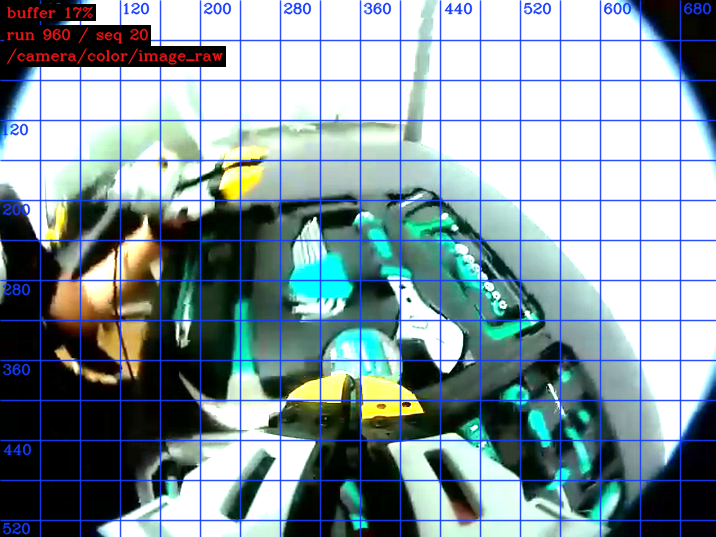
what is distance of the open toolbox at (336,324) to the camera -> 176 millimetres
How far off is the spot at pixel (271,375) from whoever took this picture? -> 145 millimetres
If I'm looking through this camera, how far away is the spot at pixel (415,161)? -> 541 millimetres
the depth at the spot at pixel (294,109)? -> 634 millimetres
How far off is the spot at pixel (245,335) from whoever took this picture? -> 166 millimetres
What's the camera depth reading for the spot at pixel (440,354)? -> 158 millimetres
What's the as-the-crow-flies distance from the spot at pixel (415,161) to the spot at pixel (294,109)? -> 443 millimetres
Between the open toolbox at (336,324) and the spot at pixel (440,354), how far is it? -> 81 millimetres
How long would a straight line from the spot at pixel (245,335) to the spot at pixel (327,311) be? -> 68 millimetres
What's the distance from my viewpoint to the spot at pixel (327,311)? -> 185 millimetres
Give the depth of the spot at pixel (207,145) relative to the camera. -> 627 millimetres
